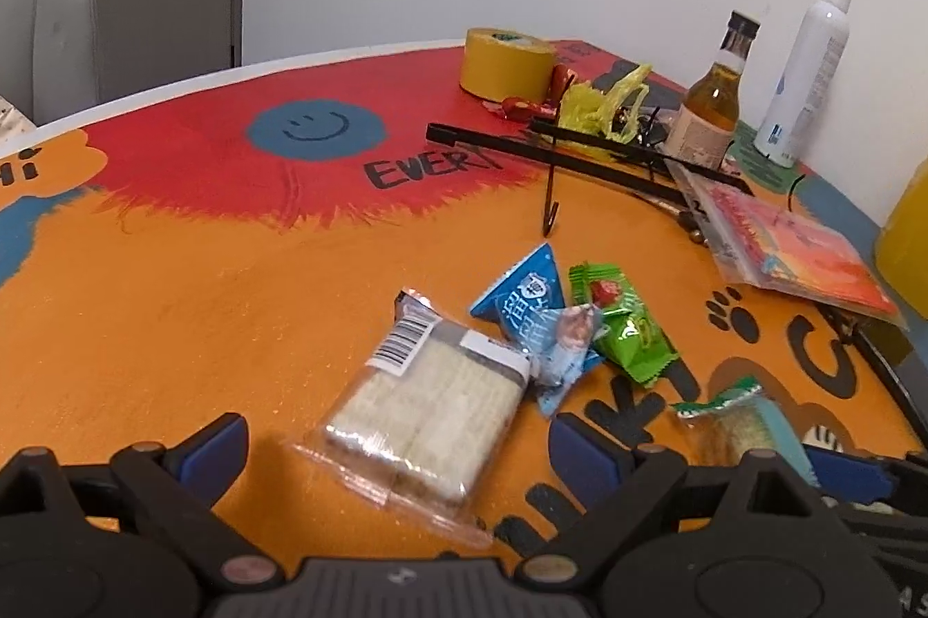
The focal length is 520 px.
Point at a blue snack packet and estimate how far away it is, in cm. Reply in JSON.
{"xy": [530, 286], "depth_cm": 20.0}
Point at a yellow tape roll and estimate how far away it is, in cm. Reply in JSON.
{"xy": [503, 64], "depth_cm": 38.6}
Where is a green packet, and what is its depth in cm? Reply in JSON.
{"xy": [633, 338], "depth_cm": 19.9}
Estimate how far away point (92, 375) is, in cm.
17.7
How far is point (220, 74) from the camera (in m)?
0.396
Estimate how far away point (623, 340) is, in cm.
19.9
